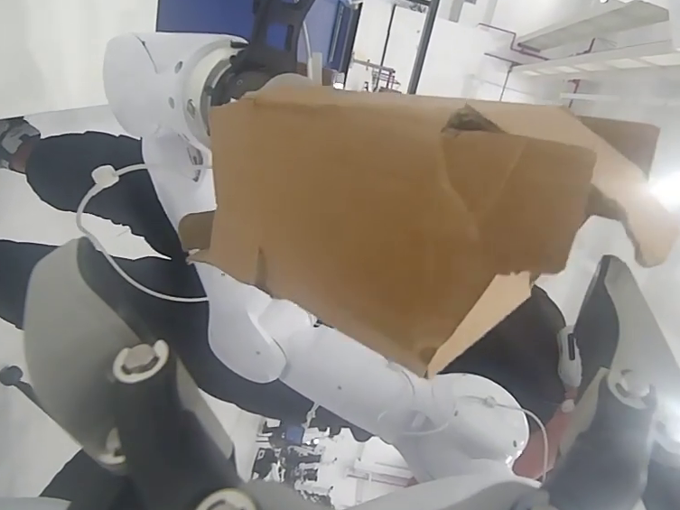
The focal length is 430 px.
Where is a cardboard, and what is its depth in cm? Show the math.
Location: (406, 219)
Opposite edges: (413, 370), (442, 98)
Apparent span = sqrt((442 - 413)^2 + (370 - 98)^2) = 274 px
True span: about 7.8 cm
Distance = focal length * true span / apparent span = 430 * 7.8 / 274 = 12.2 cm
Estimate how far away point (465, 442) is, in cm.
47.1
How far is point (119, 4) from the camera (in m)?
0.48
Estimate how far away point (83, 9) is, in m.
0.42
